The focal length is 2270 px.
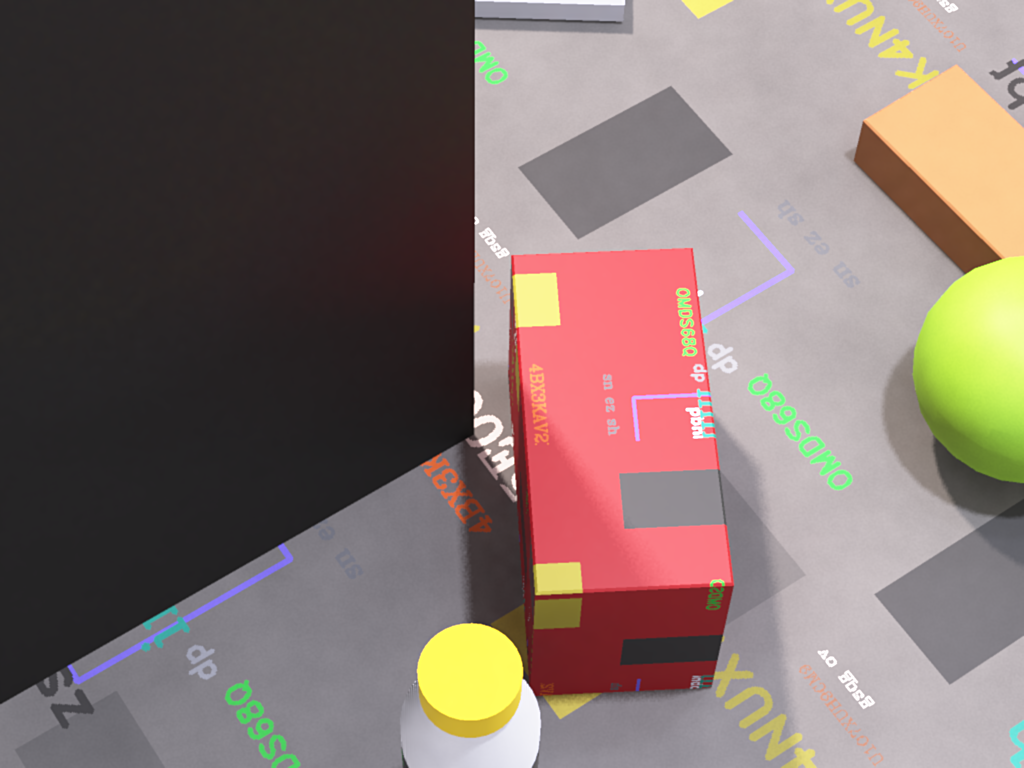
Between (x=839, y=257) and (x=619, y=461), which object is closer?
(x=619, y=461)

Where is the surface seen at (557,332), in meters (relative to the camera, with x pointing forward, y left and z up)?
(0.754, -0.015, 0.017)

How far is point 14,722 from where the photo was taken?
76.4 cm

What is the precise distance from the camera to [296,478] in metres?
0.77

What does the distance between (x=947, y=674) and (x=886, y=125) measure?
218 millimetres

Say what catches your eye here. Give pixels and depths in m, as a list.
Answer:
- bottle (470, 704): 0.643 m

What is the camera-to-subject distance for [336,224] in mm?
667

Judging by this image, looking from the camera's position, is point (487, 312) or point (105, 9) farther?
point (487, 312)

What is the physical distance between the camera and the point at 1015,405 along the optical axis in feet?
2.50

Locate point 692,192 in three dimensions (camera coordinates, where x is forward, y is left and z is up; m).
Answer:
(0.883, -0.070, 0.074)

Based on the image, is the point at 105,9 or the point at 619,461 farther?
the point at 619,461

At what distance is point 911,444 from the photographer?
826 millimetres

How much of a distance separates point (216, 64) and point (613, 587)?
0.722ft

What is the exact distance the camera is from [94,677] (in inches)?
30.43

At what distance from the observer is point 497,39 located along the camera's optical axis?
0.92 meters

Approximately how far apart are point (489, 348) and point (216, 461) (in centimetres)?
14.9

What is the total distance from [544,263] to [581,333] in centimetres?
3.1

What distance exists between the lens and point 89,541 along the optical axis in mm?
721
